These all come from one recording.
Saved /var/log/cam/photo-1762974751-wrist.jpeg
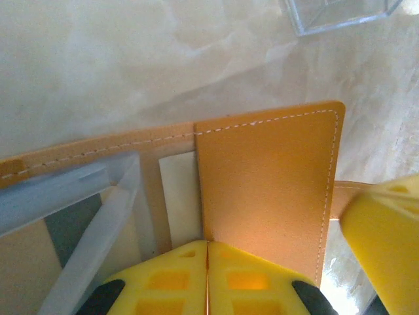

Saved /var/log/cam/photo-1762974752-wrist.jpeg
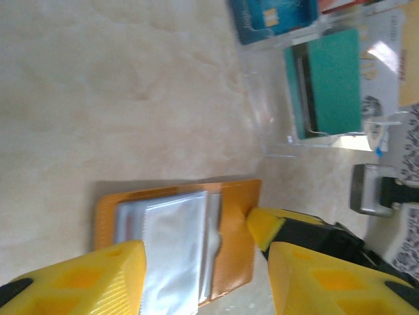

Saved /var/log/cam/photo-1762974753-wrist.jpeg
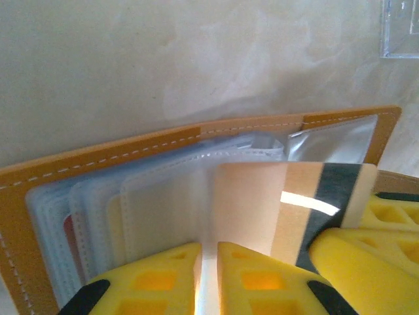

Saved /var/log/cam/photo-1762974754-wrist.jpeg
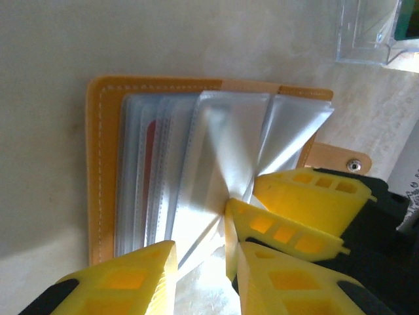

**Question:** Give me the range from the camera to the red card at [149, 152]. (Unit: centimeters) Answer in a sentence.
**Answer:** The z-distance from the camera to the red card at [149, 152] is 8.9cm.

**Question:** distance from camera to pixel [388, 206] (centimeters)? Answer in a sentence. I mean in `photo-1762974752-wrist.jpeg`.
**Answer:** Measured from the camera, pixel [388, 206] is 19.3cm away.

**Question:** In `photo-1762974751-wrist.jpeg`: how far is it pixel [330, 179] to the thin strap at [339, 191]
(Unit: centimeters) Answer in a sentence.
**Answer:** The direct distance between pixel [330, 179] and the thin strap at [339, 191] works out to 0.6cm.

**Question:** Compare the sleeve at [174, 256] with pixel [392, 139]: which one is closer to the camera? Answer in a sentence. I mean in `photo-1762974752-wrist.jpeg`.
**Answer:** Of the sleeve at [174, 256] and pixel [392, 139], the one in front from the camera's view is the sleeve at [174, 256].

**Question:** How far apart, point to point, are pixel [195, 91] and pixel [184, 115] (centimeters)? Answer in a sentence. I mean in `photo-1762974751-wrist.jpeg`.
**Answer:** The estimated distance from pixel [184, 115] to pixel [195, 91] is 0.9cm.

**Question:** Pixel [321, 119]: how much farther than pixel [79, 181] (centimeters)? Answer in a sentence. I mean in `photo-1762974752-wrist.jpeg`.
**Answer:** The depth gap between pixel [79, 181] and the farther pixel [321, 119] is 9.4cm.

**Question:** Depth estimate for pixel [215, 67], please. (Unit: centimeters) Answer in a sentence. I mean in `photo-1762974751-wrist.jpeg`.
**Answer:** In camera coordinates, pixel [215, 67] has a depth of 8.5cm.

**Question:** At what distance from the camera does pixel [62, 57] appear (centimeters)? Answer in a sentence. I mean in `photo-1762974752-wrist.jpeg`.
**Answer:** As far as I can tell, pixel [62, 57] is 12.2cm from the camera.

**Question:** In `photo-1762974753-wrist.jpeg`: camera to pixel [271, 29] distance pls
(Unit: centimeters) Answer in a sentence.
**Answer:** Pixel [271, 29] has a depth from the camera of 8.4cm.

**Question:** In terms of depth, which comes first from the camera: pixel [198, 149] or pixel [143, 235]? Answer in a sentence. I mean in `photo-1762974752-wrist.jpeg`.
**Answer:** Comparing pixel [198, 149] and pixel [143, 235], the smaller distance from the camera belongs to pixel [143, 235].

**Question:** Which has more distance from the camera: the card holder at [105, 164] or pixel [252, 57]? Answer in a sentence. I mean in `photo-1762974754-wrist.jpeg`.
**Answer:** Between pixel [252, 57] and the card holder at [105, 164], the more distant from the lens is pixel [252, 57].

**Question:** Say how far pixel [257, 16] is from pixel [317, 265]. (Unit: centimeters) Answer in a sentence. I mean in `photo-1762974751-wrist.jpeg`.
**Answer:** The straight-line distance between pixel [257, 16] and pixel [317, 265] is 11.0cm.

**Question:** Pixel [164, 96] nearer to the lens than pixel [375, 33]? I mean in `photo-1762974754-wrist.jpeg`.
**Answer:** Yep.

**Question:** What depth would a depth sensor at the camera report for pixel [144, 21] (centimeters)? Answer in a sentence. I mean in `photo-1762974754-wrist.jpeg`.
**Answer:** The distance between the lens and pixel [144, 21] is 8.2cm.

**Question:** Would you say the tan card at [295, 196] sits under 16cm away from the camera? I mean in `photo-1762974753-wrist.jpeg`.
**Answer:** Yep.

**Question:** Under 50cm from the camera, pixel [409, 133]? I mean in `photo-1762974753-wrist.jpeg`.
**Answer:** Yep.

